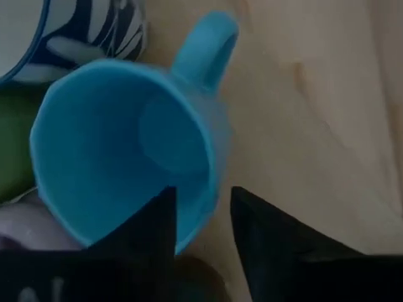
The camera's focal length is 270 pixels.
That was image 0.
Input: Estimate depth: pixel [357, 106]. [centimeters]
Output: 30.5 centimetres
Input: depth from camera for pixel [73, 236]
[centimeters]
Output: 12.6 centimetres
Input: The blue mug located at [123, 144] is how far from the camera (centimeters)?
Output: 16.6 centimetres
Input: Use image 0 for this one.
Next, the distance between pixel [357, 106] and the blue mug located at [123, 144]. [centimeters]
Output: 26.1 centimetres
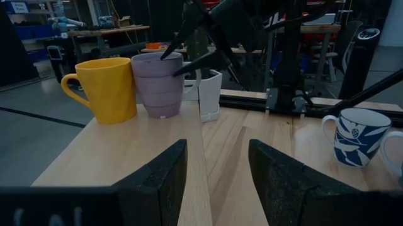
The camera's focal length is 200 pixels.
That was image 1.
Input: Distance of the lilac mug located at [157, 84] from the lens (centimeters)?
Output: 32.0 centimetres
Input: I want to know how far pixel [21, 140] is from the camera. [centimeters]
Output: 198.5 centimetres
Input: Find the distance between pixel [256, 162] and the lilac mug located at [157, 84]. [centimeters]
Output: 25.3 centimetres
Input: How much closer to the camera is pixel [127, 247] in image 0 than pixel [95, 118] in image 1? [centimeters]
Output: 29.4 centimetres
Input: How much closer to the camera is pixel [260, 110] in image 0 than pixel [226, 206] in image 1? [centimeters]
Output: 17.4 centimetres
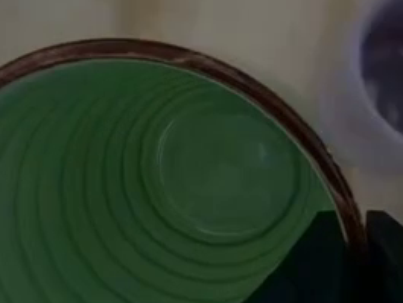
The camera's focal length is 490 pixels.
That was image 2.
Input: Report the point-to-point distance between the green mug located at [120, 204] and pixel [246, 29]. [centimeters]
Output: 18.8 centimetres
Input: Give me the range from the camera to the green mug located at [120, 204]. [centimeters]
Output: 14.8 centimetres
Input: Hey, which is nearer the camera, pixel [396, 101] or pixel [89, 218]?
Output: pixel [89, 218]
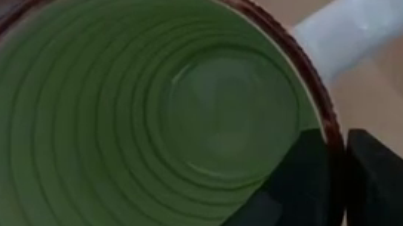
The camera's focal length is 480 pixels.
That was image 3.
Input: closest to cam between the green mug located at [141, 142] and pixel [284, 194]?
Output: pixel [284, 194]
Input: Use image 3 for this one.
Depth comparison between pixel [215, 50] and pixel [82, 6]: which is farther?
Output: pixel [215, 50]
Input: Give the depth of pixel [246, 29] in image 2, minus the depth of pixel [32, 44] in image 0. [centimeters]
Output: 20.9 centimetres
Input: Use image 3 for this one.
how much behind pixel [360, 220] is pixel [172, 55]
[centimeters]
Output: 6.4 centimetres
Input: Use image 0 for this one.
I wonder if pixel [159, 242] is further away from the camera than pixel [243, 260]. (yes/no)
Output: no
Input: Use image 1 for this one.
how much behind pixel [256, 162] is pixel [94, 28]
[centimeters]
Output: 344.4 centimetres
